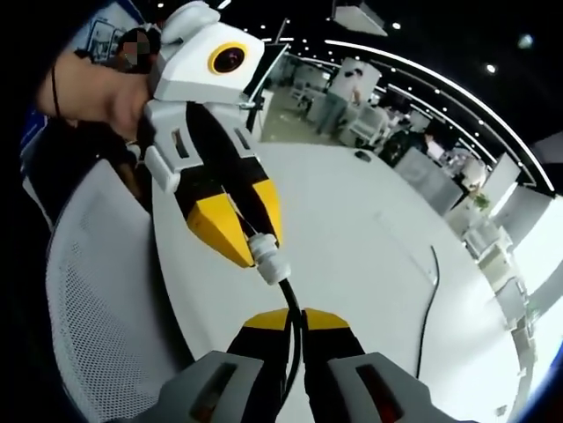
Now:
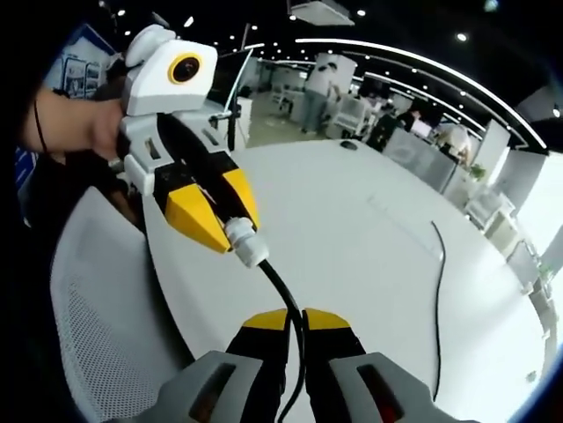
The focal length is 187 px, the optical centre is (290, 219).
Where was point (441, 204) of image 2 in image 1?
[442, 228]
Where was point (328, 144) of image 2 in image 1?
[344, 152]
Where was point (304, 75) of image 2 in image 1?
[327, 76]
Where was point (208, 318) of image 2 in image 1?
[208, 313]
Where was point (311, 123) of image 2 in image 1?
[327, 126]
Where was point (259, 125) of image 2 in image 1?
[274, 118]
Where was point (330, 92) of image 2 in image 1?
[351, 98]
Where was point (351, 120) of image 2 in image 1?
[367, 129]
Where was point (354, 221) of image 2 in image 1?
[359, 235]
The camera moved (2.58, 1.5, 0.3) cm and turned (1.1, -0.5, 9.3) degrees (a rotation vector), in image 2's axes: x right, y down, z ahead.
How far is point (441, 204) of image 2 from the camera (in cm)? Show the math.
Same point in image 1: (442, 228)
Lens distortion: too large to triangulate
Depth ≈ 69.6 cm
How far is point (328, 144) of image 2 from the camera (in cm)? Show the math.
Same point in image 1: (344, 152)
Lens distortion: small
With the camera's turn undone = (344, 152) rotated by (-1.1, 0.5, -9.3) degrees = (334, 148)
Shift in x = 334 - 328 = 6 px, too small to triangulate
Depth ≈ 86.9 cm
